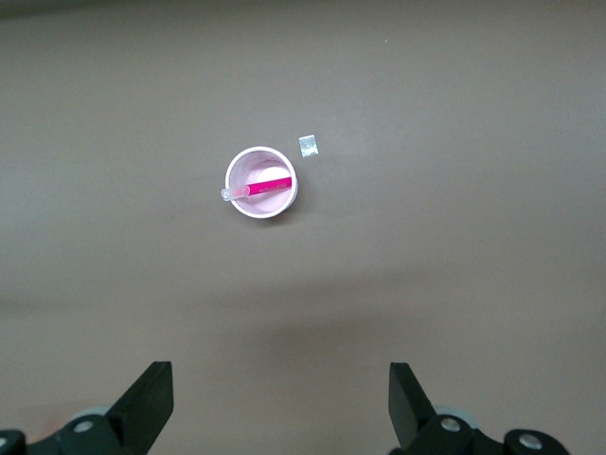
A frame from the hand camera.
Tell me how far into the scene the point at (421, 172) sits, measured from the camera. 55 cm
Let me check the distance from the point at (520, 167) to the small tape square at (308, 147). 32 cm
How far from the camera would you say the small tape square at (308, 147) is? 55 cm
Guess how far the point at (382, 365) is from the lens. 58 cm
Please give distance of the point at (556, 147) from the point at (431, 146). 19 cm
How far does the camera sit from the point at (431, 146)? 55 cm
